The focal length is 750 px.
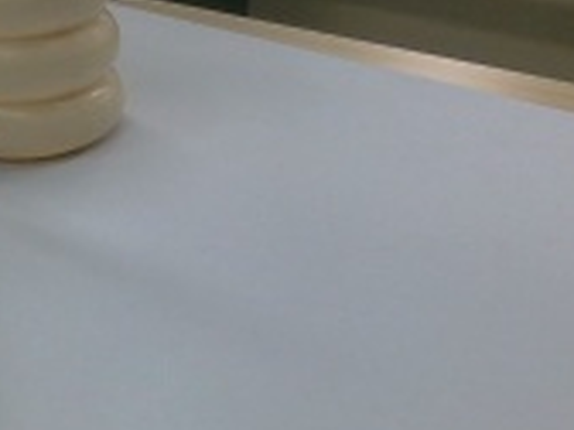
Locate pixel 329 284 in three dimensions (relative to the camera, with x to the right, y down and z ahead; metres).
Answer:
(0.016, 0.027, 0.290)

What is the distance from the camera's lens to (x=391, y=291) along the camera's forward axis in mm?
288

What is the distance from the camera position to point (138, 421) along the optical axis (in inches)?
8.80

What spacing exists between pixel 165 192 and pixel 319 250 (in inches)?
3.42

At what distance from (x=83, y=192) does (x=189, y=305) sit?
0.108 meters

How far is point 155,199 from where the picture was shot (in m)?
0.347

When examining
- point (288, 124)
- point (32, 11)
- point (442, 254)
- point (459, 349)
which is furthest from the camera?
point (288, 124)

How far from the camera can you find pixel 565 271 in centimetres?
30.2

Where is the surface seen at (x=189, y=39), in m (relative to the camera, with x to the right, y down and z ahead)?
(-0.074, -0.131, 0.560)

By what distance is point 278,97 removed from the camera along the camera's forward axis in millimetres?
461

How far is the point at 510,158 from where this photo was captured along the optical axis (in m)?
0.389

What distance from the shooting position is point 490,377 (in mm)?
248

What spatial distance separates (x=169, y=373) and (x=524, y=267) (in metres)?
0.148

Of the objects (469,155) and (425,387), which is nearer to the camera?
(425,387)

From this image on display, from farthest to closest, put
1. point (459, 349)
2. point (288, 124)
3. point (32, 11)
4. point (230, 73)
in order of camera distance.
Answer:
point (230, 73), point (288, 124), point (32, 11), point (459, 349)

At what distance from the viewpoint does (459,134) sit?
413 millimetres

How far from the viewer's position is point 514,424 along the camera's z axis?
0.229m

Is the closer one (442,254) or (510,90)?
(442,254)

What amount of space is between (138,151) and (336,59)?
0.183 m

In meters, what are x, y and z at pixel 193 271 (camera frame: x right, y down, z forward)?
(-0.038, 0.023, 0.295)

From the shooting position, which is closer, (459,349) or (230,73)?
(459,349)

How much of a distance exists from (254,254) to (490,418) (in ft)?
0.383

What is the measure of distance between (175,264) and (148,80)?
0.719 feet
